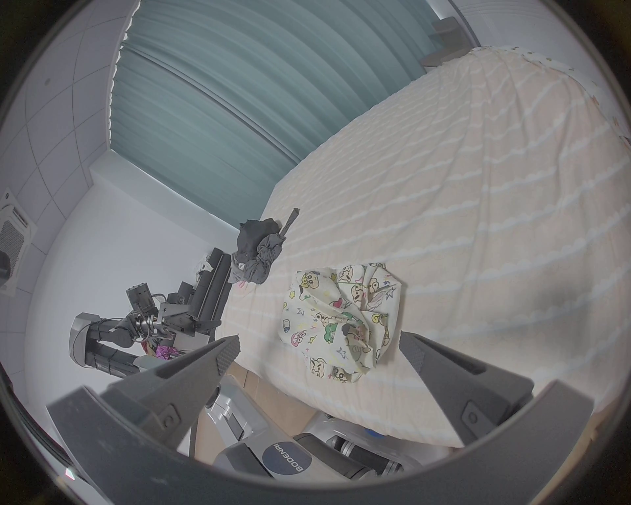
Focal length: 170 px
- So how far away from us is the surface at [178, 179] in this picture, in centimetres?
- 180.6 cm.
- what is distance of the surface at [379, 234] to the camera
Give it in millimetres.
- 392 mm.
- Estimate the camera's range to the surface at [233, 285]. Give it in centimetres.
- 105.8 cm.
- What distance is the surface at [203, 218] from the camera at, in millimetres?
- 2240 mm.
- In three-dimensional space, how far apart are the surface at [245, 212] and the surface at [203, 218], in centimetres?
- 69.2 cm.
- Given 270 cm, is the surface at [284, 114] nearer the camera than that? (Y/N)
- Y.
